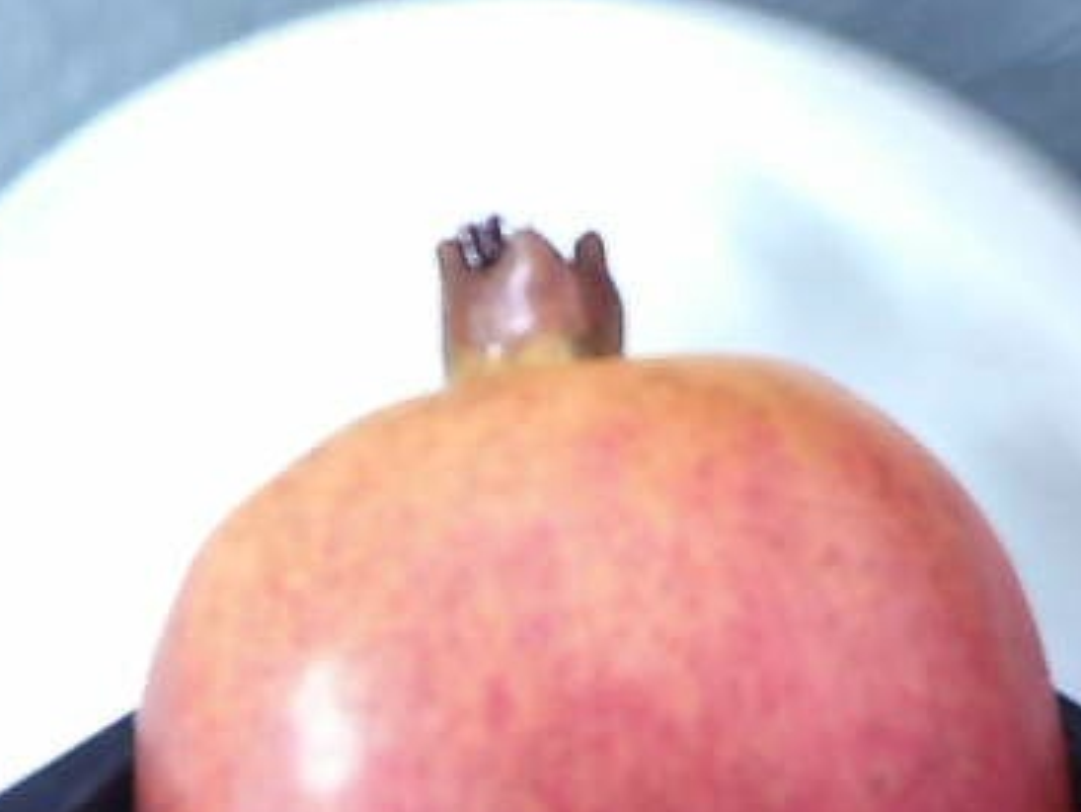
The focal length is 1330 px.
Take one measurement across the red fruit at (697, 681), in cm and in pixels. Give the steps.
Real span ≈ 6.4 cm
Edge pixels: (152, 681), (1046, 681)
Span in pixels = 1046 − 152 = 894 px
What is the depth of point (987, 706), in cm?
8.9
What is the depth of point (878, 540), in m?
0.09
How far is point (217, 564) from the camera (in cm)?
9.8
